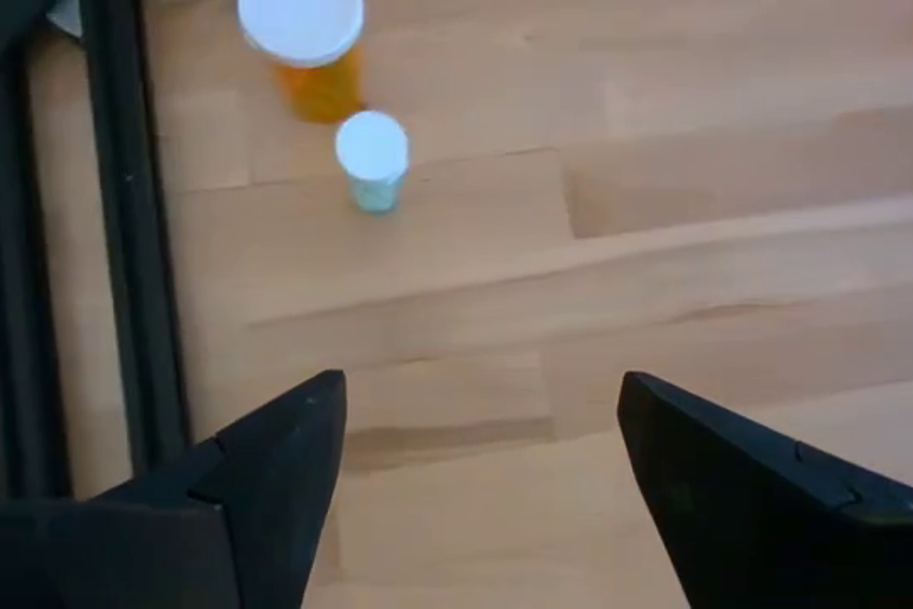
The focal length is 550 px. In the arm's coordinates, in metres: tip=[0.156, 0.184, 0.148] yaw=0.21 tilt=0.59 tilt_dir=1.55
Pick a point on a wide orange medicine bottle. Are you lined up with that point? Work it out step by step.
Wide orange medicine bottle: pixel (301, 31)
Where the gripper would land: (404, 423)
Offset right in the image ≈ -0.047 m
Offset up in the image ≈ 0.142 m
Image right, in the arm's axes = (cos(yaw), sin(yaw)) = (cos(0.21), sin(0.21)) = (0.978, 0.208)
Image up, in the arm's axes = (-sin(yaw), cos(yaw)) = (-0.208, 0.978)
Move = offset right × image right + offset up × image up = -0.047 × (0.978, 0.208) + 0.142 × (-0.208, 0.978) = (-0.076, 0.129) m
Goal = tip + move = (0.156, 0.184) + (-0.076, 0.129) = (0.080, 0.313) m
Length of the move = √((-0.076)² + 0.129²) = 0.150 m
Lined up (within 0.02 m)? 0.150 ≥ 0.02, so no
